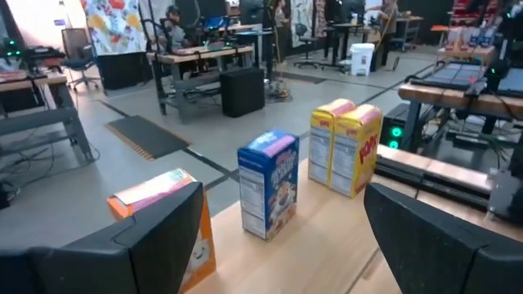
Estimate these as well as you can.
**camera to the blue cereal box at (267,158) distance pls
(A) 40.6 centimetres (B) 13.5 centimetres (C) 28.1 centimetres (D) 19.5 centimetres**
(C)

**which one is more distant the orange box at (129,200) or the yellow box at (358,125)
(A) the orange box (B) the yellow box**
(B)

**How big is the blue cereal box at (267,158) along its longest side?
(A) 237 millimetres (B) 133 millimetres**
(B)

